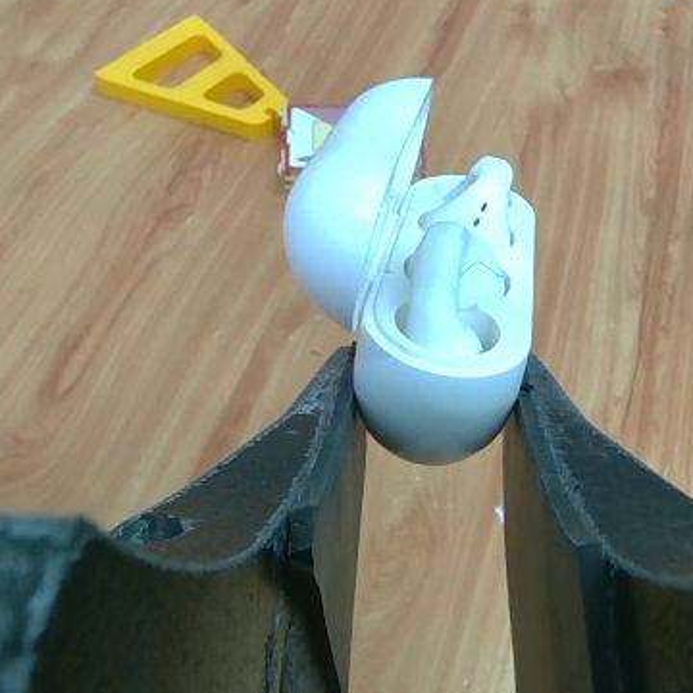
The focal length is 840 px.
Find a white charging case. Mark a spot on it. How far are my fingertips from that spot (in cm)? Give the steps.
Where the fingertips would meet: at (438, 365), depth ~ 14.9 cm
White charging case: at (434, 384), depth ~ 10.7 cm
Forward = object depth - fingertip depth = 10.7 - 14.9 = -4.2 cm
Right of the fingertips ~ 0.0 cm
Down from the fingertips ~ -0.2 cm
Distance = sqrt(forward**2 + right**2 + down**2) = sqrt((-4.2)**2 + 0.0**2 + (-0.2)**2) = 4.2 cm
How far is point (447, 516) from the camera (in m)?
0.08
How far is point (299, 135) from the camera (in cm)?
54.3
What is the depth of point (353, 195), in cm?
10.8
